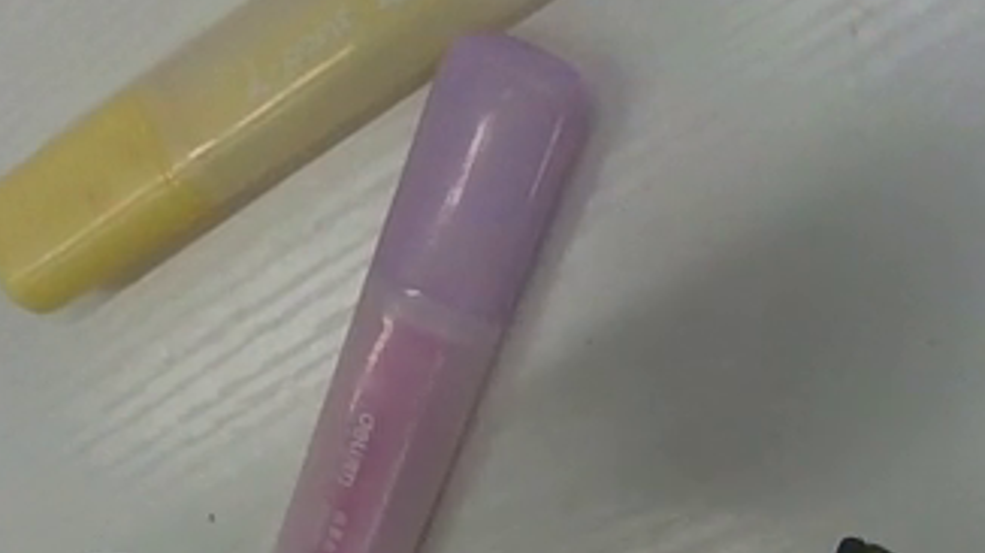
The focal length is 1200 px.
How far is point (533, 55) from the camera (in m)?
0.176
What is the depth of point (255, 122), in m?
0.188
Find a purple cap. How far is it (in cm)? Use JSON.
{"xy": [509, 113], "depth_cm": 17.7}
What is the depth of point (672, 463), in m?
0.199
